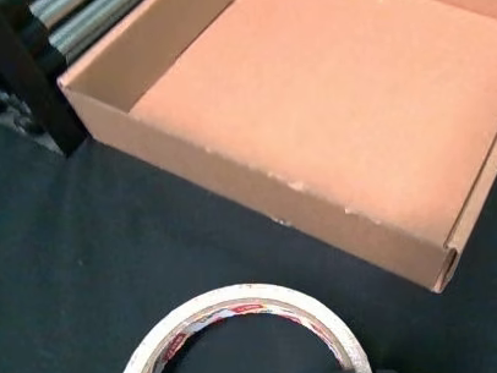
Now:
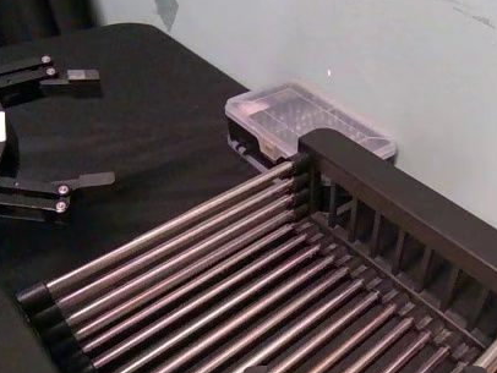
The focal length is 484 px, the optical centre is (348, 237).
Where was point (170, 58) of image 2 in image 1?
out of view
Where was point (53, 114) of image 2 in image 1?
out of view
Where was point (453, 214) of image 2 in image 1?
out of view
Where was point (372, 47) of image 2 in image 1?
out of view
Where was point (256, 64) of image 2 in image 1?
out of view
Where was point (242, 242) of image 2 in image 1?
out of view
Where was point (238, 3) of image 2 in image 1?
out of view
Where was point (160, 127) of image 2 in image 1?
out of view
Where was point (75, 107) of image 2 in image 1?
out of view
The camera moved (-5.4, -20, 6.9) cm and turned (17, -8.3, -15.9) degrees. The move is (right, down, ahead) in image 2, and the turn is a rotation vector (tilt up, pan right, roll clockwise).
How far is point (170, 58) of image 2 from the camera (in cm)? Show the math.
Same point in image 1: out of view, so can't triangulate
Depth: about 67.3 cm
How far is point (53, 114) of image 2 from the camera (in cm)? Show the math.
Same point in image 1: out of view, so can't triangulate
Depth: about 54.6 cm
